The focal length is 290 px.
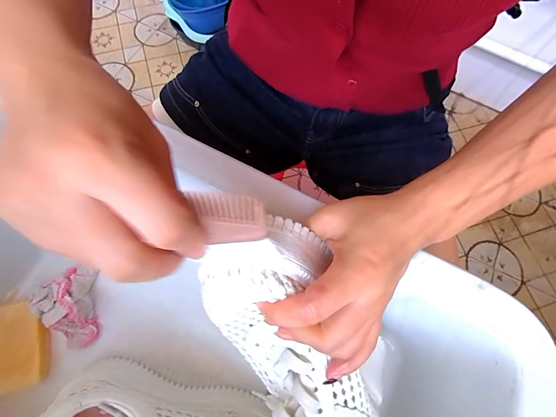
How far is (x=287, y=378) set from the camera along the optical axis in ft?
0.752

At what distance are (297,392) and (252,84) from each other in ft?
1.240

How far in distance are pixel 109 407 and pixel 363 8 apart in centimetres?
37.0

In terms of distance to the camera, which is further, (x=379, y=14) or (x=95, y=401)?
(x=95, y=401)

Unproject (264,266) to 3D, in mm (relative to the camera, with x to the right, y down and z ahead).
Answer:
(-9, 37, 183)

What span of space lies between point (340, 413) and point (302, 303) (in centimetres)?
11.5

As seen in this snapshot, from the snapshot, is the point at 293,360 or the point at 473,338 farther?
the point at 473,338

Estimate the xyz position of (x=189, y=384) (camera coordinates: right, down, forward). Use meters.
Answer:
(-0.104, 0.209, 0.344)

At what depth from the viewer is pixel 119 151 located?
0.111m

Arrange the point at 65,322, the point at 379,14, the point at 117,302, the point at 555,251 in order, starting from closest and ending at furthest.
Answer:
the point at 379,14, the point at 65,322, the point at 117,302, the point at 555,251

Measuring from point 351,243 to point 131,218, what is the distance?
0.134m

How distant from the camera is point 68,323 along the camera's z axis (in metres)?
0.334

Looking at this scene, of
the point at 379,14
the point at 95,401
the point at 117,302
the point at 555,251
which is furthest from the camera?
the point at 555,251

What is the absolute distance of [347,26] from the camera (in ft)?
0.726

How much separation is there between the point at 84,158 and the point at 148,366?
0.328 m

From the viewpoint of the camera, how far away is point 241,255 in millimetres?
186

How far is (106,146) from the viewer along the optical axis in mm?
110

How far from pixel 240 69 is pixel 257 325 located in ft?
1.168

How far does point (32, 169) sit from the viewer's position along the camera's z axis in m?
0.106

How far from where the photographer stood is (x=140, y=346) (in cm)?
35.5

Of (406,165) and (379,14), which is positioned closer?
(379,14)

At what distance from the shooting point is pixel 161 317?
14.63 inches

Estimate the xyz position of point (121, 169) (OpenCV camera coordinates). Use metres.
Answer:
(-0.059, -0.015, 0.110)
